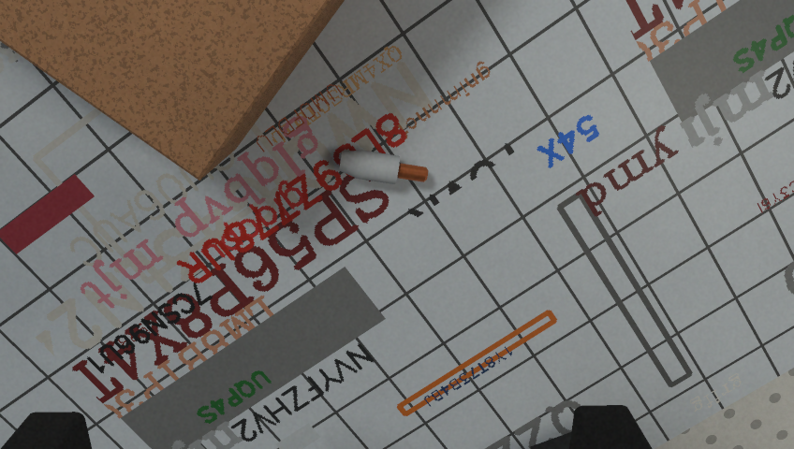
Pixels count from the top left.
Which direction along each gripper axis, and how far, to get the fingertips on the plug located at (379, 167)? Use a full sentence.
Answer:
The move that takes the tool tip to the plug located at (379, 167), in its own frame, is 0.009 meters right, 0.024 meters up and 0.107 meters forward.
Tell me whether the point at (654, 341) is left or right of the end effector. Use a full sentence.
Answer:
To grasp the point at (654, 341), the jaws have to slide right.
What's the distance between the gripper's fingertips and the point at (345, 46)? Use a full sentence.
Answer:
Right now, the point at (345, 46) is 0.135 meters from the gripper tips.
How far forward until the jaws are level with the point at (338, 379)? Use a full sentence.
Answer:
Projected onto the approach axis, the distance from the fingertips to the point at (338, 379) comes to 0.110 meters.
